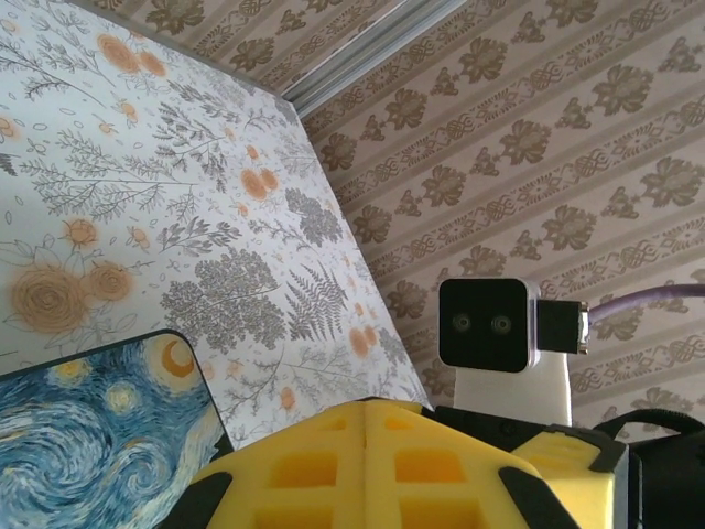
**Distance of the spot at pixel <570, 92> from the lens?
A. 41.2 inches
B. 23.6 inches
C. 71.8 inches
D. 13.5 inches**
B

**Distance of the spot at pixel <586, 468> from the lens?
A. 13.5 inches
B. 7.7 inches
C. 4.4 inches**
C

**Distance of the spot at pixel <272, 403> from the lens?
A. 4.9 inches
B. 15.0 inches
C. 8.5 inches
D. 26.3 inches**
B

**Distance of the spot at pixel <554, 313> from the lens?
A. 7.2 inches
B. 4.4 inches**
A

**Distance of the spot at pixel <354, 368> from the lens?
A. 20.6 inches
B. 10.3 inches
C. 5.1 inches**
A

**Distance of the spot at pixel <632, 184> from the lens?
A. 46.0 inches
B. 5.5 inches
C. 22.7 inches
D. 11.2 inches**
C

